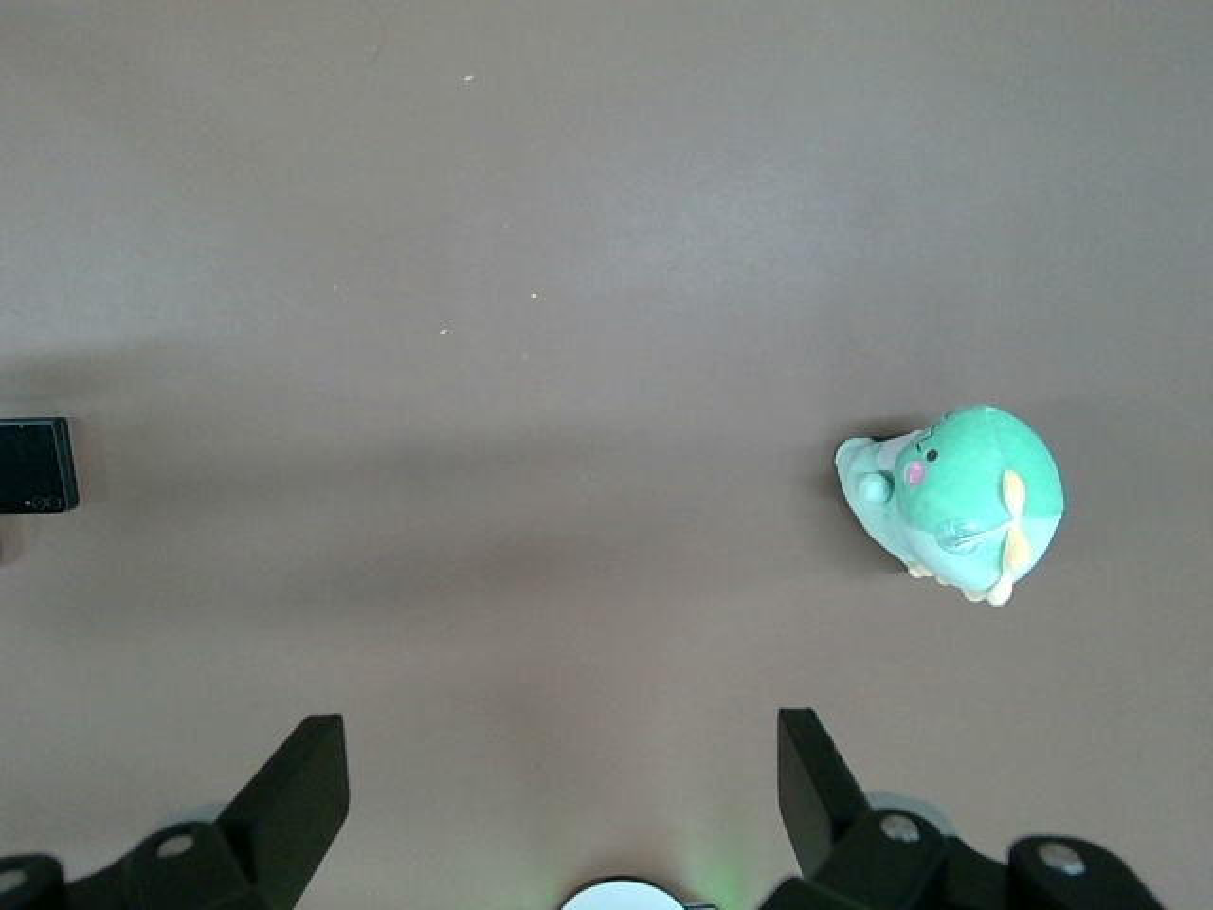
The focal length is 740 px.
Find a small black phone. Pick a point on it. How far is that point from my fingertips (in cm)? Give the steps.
Where the fingertips would meet: at (562, 725), depth ≈ 16.4 cm
Small black phone: at (35, 444), depth ≈ 62.7 cm
Ahead = object depth - fingertip depth = 62.7 - 16.4 = 46.3 cm
Right of the fingertips ≈ -48.7 cm
Down from the fingertips ≈ -7.1 cm
Total distance = √(ahead² + right² + down²) = √(46.3² + (-48.7)² + (-7.1)²) = 67.6 cm
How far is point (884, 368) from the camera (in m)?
0.618
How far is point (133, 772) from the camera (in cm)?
70.2
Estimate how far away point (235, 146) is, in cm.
59.3
